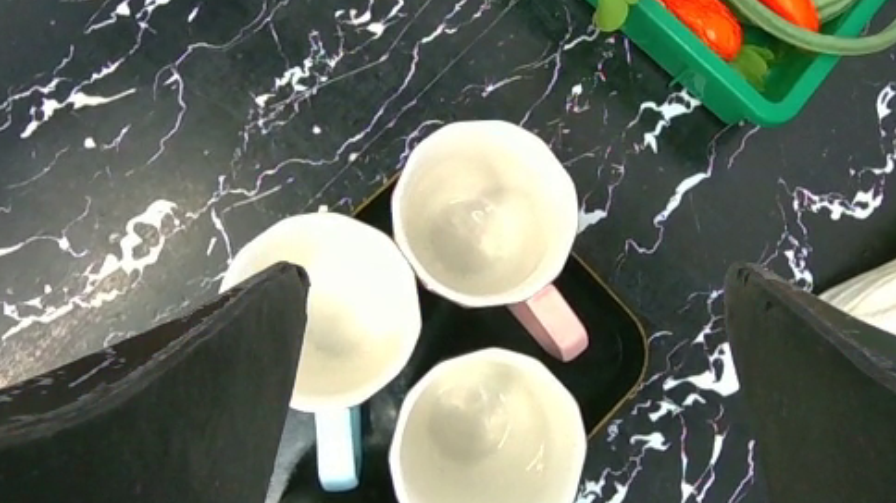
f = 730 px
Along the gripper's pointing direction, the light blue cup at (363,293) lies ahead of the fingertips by 0.085 m.
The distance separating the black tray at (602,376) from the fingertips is 0.294 m.
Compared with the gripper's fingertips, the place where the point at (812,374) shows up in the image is lower.
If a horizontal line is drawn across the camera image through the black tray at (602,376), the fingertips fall above it.
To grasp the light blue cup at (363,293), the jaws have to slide left.
